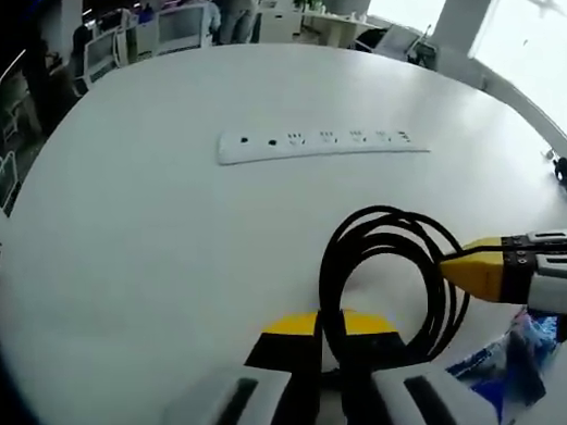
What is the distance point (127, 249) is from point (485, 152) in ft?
1.927

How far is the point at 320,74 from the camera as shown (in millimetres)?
428

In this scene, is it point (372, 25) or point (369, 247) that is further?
point (372, 25)

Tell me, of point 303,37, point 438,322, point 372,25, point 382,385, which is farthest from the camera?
point 303,37

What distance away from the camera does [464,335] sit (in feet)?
0.428

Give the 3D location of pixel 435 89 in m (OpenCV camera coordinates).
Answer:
(0.451, -0.389, 0.521)

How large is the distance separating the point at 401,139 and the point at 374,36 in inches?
89.27

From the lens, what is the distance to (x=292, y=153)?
0.821 feet

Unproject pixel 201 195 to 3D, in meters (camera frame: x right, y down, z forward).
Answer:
(-0.078, -0.016, 0.208)

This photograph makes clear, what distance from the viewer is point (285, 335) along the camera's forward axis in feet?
0.284

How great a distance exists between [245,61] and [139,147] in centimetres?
35.5

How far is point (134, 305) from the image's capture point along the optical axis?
14.1 centimetres

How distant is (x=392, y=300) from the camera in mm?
155

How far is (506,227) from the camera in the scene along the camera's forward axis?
205 mm

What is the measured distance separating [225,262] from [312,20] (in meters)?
4.974

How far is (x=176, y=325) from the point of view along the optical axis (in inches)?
5.40

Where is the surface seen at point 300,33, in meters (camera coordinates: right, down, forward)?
(0.174, -3.669, 3.676)

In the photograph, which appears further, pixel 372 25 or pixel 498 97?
pixel 372 25

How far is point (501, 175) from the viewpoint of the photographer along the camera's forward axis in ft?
0.924

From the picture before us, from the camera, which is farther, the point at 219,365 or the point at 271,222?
the point at 271,222

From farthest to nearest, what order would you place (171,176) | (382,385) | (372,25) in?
(372,25) → (171,176) → (382,385)

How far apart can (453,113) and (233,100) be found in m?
0.506

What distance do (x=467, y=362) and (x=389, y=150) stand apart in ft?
0.859
